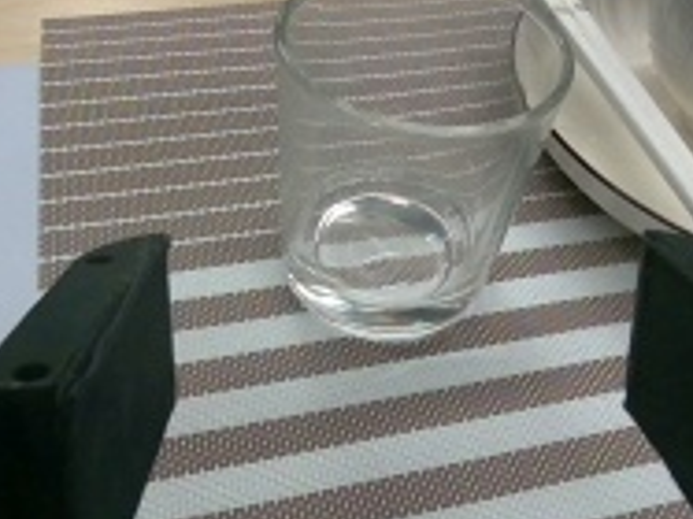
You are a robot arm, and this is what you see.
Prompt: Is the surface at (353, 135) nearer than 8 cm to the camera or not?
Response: nope

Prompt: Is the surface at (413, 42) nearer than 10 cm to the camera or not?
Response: nope

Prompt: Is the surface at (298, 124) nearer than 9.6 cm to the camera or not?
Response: nope

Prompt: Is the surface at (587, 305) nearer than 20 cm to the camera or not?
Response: nope

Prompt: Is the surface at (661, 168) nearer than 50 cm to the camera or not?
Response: yep

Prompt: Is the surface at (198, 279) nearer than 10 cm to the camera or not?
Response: nope

